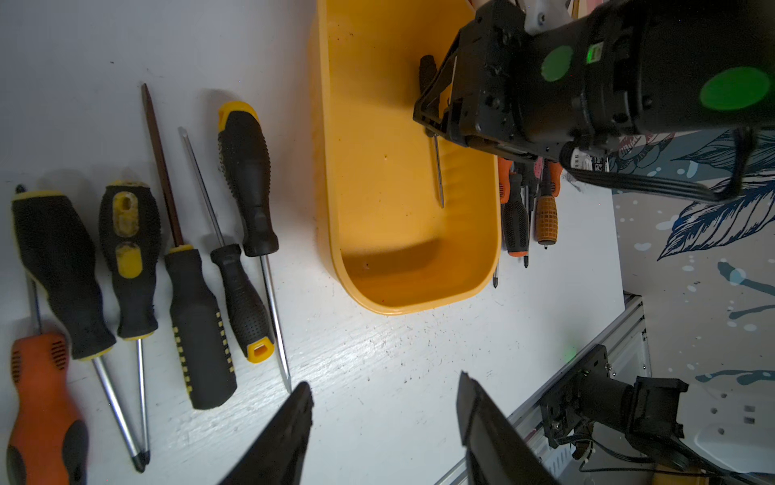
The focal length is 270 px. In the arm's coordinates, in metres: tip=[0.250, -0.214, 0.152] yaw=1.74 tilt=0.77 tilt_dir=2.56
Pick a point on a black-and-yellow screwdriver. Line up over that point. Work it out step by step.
Black-and-yellow screwdriver: pixel (130, 224)
Spot straight below the gripper: (288, 318)
Error right in the image ≈ -0.090 m
Error up in the image ≈ 0.062 m
Image right, in the arm's axes = (cos(yaw), sin(yaw)) = (cos(1.74), sin(1.74)) = (-0.168, 0.986)
Image up, in the arm's axes = (-sin(yaw), cos(yaw)) = (-0.986, -0.168)
Move = error right · image right + error up · image up = -0.090 · (-0.168, 0.986) + 0.062 · (-0.986, -0.168) = (-0.046, -0.099) m
New position = tip + move = (0.250, -0.214) + (-0.046, -0.099) = (0.204, -0.313) m
Distance to move = √((-0.046)² + (-0.099)²) = 0.109 m
Lined up already (within 0.02 m)? 0.109 ≥ 0.02, so no
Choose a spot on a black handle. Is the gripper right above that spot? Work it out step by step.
Black handle: pixel (248, 319)
Spot straight below the gripper: (288, 318)
Error right in the image ≈ -0.031 m
Error up in the image ≈ 0.007 m
Image right, in the arm's axes = (cos(yaw), sin(yaw)) = (cos(1.74), sin(1.74)) = (-0.168, 0.986)
Image up, in the arm's axes = (-sin(yaw), cos(yaw)) = (-0.986, -0.168)
Move = error right · image right + error up · image up = -0.031 · (-0.168, 0.986) + 0.007 · (-0.986, -0.168) = (-0.002, -0.032) m
New position = tip + move = (0.250, -0.214) + (-0.002, -0.032) = (0.248, -0.246) m
Distance to move = √((-0.002)² + (-0.032)²) = 0.032 m
Lined up (within 0.02 m)? 0.032 ≥ 0.02, so no
